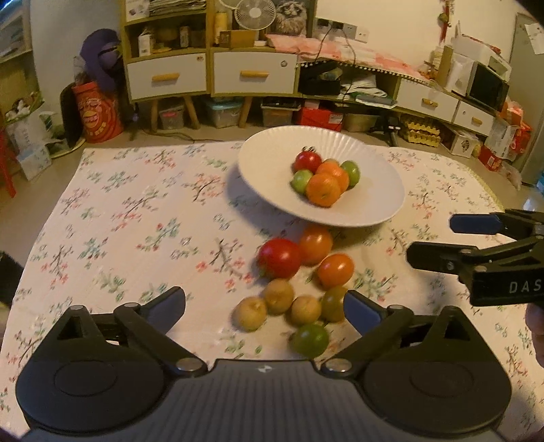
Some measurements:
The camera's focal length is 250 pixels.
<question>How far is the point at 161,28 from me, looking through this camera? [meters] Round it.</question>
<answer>0.80 m</answer>
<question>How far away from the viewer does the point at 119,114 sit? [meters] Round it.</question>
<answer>1.07 m</answer>
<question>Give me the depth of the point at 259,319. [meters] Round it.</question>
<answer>0.19 m</answer>
